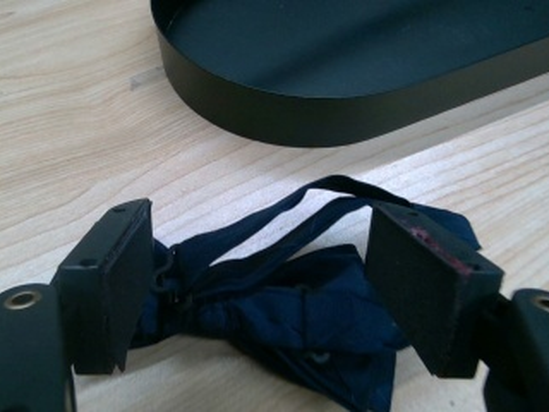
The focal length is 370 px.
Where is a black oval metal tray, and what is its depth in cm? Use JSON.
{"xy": [340, 110], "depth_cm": 14.8}
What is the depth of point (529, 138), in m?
0.167
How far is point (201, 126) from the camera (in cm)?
17.7
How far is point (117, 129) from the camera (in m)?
0.178
